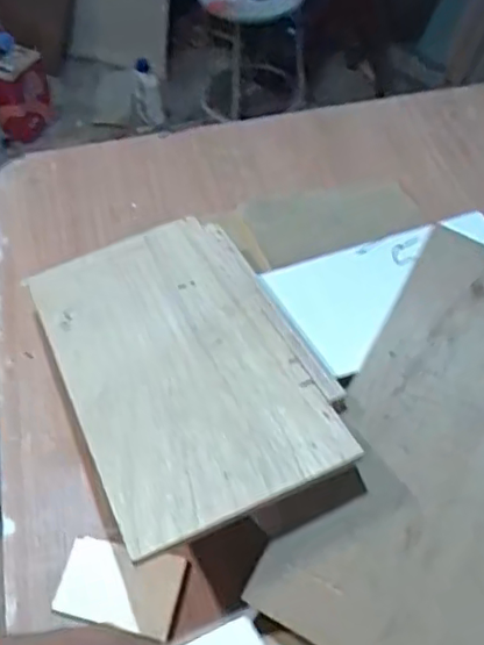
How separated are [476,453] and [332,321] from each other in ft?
0.78

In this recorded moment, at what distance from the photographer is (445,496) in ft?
2.11

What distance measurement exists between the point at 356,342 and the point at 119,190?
40.7 cm

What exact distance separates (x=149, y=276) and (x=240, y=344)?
0.15 m

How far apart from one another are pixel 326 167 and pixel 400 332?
1.364 feet

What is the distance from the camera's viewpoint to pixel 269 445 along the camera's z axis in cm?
64.0

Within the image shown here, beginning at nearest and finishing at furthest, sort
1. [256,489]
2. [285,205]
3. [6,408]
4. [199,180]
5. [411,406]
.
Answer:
[256,489], [411,406], [6,408], [285,205], [199,180]

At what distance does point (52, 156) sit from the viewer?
1018 millimetres

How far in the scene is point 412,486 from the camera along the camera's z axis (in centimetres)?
64.4

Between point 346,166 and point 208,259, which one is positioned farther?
point 346,166

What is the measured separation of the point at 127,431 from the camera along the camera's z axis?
666mm

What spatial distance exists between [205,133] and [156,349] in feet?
1.37

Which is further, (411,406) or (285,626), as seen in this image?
(411,406)

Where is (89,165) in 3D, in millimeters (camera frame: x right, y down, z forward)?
(-220, -225, 984)

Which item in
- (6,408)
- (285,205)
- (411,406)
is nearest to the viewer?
(411,406)

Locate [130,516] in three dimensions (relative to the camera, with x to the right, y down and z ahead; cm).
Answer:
(-9.7, 16.8, 59.3)

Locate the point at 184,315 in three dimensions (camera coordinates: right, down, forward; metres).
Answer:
(-0.064, -0.008, 0.758)

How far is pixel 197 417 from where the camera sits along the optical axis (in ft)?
2.20

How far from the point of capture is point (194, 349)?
73.2cm

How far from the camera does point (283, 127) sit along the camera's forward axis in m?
1.04

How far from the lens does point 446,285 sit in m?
0.72

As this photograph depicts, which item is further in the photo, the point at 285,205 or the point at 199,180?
the point at 199,180

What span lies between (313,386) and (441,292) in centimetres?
16.6
